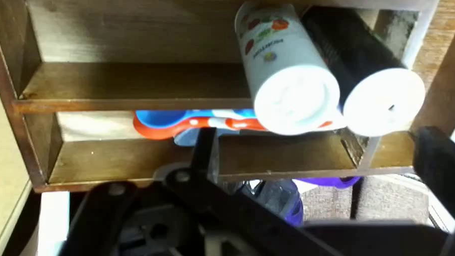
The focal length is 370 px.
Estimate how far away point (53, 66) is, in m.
0.233
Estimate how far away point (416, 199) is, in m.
0.933
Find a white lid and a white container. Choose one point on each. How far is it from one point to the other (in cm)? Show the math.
White lid: at (384, 101), depth ~ 18.5 cm
White container: at (290, 78), depth ~ 16.8 cm
Gap in the image plane ~ 5.0 cm
Depth gap = 18.5 - 16.8 = 1.7 cm
Total distance = sqrt(gap in the image plane**2 + depth gap**2) = sqrt(5.0**2 + 1.7**2) = 5.3 cm
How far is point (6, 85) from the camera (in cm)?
19.8
